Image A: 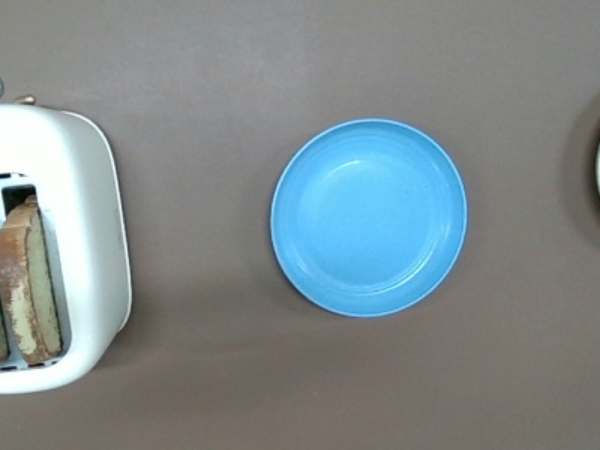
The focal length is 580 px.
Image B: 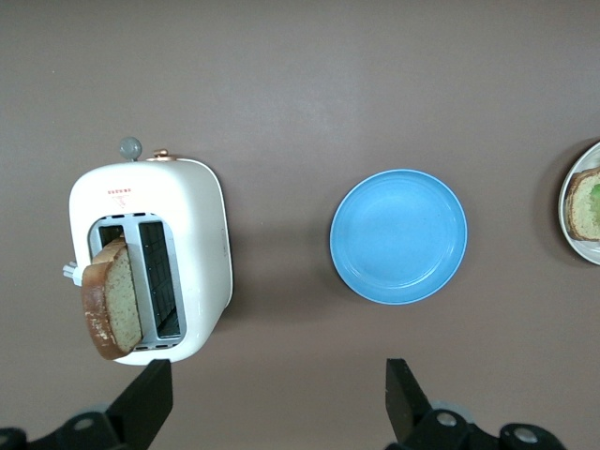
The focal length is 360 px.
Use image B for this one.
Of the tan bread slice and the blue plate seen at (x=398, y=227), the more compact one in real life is the tan bread slice.
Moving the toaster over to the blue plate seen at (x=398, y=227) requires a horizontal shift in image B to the right.
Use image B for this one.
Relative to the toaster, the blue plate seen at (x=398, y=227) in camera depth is farther.
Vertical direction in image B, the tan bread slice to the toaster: up.
